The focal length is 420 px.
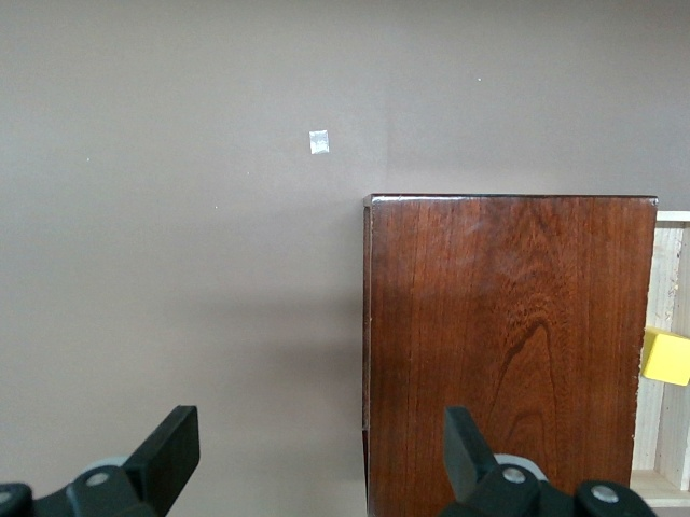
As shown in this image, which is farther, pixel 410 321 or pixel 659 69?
pixel 659 69

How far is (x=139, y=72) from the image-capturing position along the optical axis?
54.4 centimetres

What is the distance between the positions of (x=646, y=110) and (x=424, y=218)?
0.421 metres

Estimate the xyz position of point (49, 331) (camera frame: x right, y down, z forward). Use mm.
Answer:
(-427, 97, 590)

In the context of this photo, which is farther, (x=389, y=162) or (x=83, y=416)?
(x=83, y=416)

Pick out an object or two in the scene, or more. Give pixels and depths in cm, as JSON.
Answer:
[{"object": "small pale sticker", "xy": [319, 141], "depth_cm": 56.0}]

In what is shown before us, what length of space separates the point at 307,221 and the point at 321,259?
0.181ft

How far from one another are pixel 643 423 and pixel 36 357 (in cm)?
81.0

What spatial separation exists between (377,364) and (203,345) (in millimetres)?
316

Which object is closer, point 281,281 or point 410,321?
point 410,321

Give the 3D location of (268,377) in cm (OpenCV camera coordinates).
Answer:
(-11.4, 16.5, 60.1)

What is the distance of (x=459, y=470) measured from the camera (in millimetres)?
128

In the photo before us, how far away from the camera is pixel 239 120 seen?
0.554 meters

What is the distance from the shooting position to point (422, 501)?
1.320 feet

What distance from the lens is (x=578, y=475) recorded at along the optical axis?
1.321 ft

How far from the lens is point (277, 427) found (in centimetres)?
61.2

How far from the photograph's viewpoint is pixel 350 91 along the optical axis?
55.1cm

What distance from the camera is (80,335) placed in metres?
0.592
